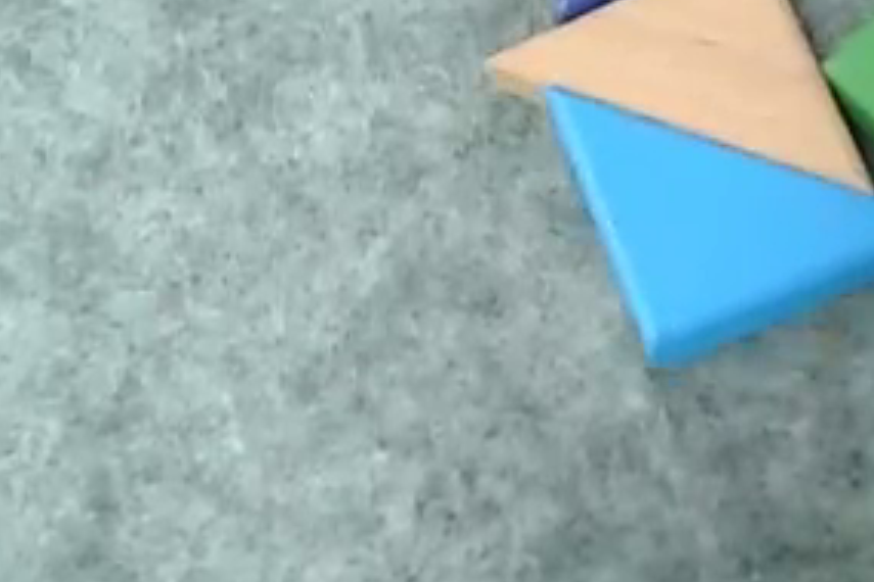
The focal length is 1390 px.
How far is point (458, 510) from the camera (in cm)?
15.6
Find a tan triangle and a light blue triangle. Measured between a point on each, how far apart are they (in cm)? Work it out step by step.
Tan triangle: at (709, 56), depth ≈ 15.3 cm
Light blue triangle: at (728, 243), depth ≈ 14.7 cm
Gap in the image plane ≈ 2.1 cm
Depth gap = 15.3 - 14.7 = 0.6 cm
Straight-line distance = √(gap in the image plane² + depth gap²) = √(2.1² + 0.6²) = 2.2 cm
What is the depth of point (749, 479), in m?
0.15
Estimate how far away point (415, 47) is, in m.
0.17
